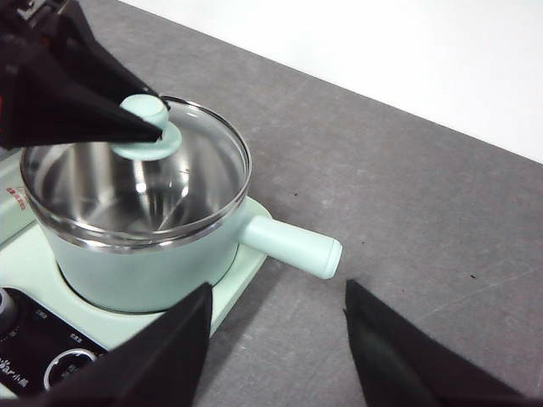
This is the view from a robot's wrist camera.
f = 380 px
Looking at point (519, 224) and the mint-green small steamer at pixel (126, 263), the camera sits closer to the mint-green small steamer at pixel (126, 263).
Measured point to point, point (243, 181) and the mint-green small steamer at pixel (126, 263) are 10 cm apart.
Taking depth into account, point (181, 138) and point (359, 161) are 33 cm apart.
